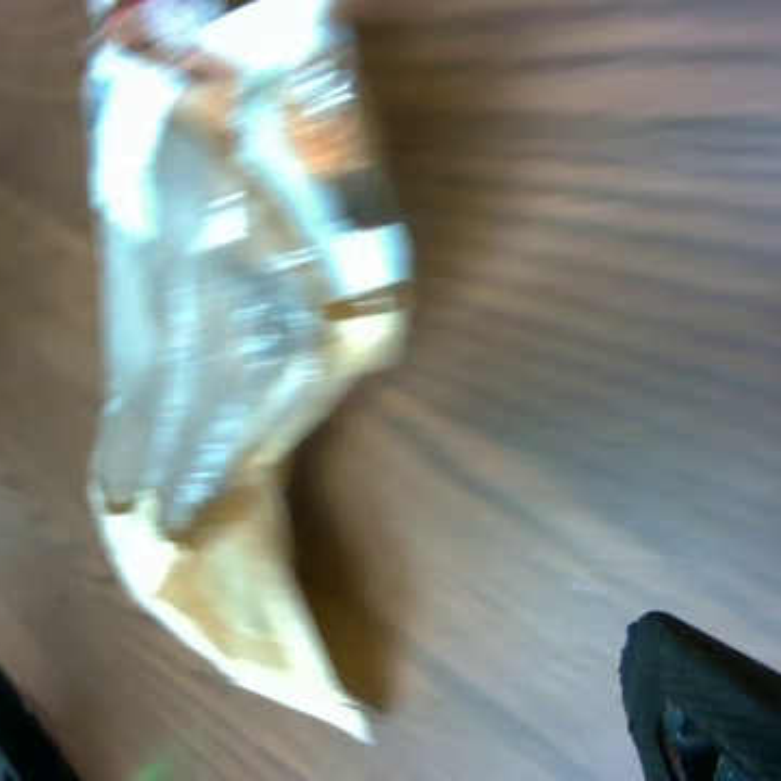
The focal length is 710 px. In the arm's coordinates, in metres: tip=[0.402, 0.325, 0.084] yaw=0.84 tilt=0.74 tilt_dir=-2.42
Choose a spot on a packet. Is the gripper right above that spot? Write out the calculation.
Packet: pixel (254, 241)
Spot straight below the gripper: (562, 439)
Offset right in the image ≈ -0.062 m
Offset up in the image ≈ 0.042 m
Image right, in the arm's axes = (cos(yaw), sin(yaw)) = (cos(0.84), sin(0.84)) = (0.667, 0.745)
Image up, in the arm's axes = (-sin(yaw), cos(yaw)) = (-0.745, 0.667)
Move = offset right × image right + offset up × image up = -0.062 × (0.667, 0.745) + 0.042 × (-0.745, 0.667) = (-0.073, -0.018) m
Goal = tip + move = (0.402, 0.325) + (-0.073, -0.018) = (0.329, 0.307) m
Distance to move = √((-0.073)² + (-0.018)²) = 0.075 m
Lined up (within 0.02 m)? 0.075 ≥ 0.02, so no
